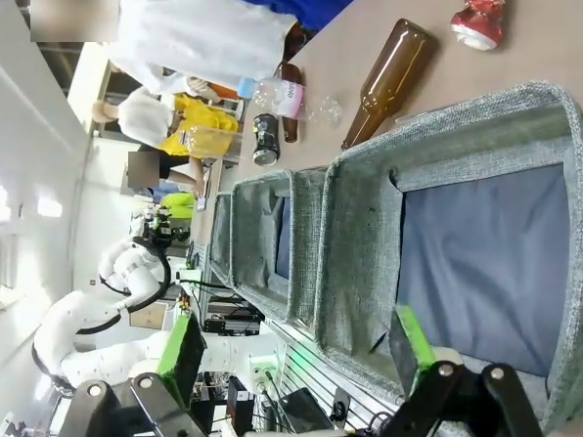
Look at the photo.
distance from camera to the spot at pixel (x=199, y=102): 2.52 m
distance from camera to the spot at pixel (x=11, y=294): 2.56 m
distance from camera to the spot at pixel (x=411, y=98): 0.40 m
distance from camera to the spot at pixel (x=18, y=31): 2.02 m
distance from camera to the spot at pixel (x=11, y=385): 2.30 m
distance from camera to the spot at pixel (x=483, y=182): 0.29 m
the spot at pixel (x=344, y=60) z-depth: 0.58 m
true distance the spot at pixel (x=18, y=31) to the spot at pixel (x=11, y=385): 3.21 m
